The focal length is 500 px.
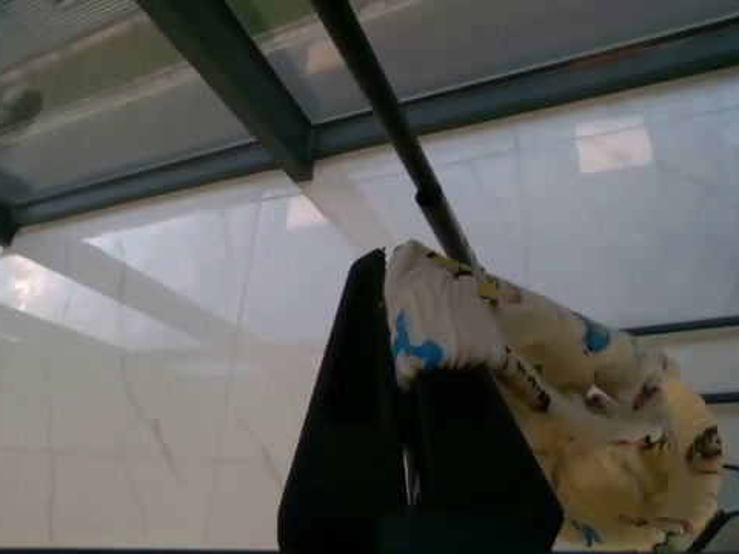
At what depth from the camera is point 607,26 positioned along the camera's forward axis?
123.6 cm

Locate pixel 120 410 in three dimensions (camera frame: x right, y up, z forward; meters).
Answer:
(-0.754, -0.404, 1.494)

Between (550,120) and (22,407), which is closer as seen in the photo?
(550,120)

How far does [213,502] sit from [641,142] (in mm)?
1389

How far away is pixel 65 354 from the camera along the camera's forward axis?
1654 mm

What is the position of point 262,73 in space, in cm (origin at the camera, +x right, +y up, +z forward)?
(-28.3, 54.0, 132.1)

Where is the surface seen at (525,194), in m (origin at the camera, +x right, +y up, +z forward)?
(0.391, 0.208, 1.289)

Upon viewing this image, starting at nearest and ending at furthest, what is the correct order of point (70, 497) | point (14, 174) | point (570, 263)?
1. point (570, 263)
2. point (70, 497)
3. point (14, 174)

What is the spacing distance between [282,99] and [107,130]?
0.607 metres

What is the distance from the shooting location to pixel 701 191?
3.767 ft

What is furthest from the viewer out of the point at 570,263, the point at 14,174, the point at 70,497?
the point at 14,174

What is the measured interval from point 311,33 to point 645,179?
879 millimetres

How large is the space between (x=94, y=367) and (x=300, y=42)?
3.884 ft

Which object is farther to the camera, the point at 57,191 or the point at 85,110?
the point at 57,191

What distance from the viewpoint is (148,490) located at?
53.74 inches

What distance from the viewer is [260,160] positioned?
1571mm

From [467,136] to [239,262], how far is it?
29.83 inches

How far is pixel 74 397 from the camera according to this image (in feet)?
5.178

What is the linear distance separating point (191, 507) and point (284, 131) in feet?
3.428

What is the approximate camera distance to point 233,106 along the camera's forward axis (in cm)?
127.4

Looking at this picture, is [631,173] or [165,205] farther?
[165,205]

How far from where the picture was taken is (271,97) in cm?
135.7

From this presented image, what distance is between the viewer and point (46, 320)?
173.8cm
